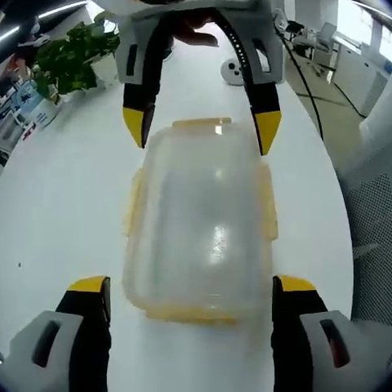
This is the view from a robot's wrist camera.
Looking at this photo, what's the depth of pixel <174, 303>? A rough figure will do.
Answer:
In camera coordinates, pixel <174, 303> has a depth of 16 centimeters.
Roughly how much farther back than pixel <149, 290> is the white table at <55, 213>? A rough figure will do.
Answer:
The depth of the white table at <55, 213> exceeds that of pixel <149, 290> by 7 centimeters.
What's the camera's distance to pixel <77, 130>? A rough figure will do.
Answer:
Seen from the camera, pixel <77, 130> lies at a depth of 35 centimeters.
Is pixel <197, 49> out past 100 centimeters from the camera?
Answer:
no
What is the depth value of pixel <133, 250>? A rough figure will do.
Answer:
Pixel <133, 250> sits 20 centimeters from the camera.
What's the depth to pixel <259, 118>? A rough figure will do.
Answer:
From the look of it, pixel <259, 118> is 12 centimeters from the camera.
